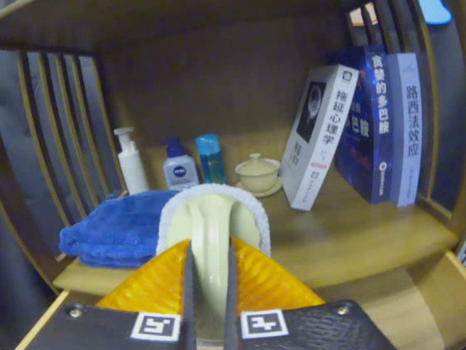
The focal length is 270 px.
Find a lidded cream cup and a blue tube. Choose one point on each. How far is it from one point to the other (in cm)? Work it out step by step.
Lidded cream cup: at (258, 173), depth ~ 45.0 cm
Blue tube: at (211, 158), depth ~ 47.1 cm
Difference in the image plane ~ 8.5 cm
Depth difference = 47.1 - 45.0 = 2.1 cm
Distance = sqrt(difference in the image plane**2 + depth difference**2) = sqrt(8.5**2 + 2.1**2) = 8.8 cm
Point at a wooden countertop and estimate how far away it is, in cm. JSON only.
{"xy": [363, 238], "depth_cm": 29.2}
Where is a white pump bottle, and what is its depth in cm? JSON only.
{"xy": [130, 158], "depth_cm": 49.7}
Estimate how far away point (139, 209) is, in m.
0.374
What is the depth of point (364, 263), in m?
0.245
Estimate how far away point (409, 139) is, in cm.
30.1
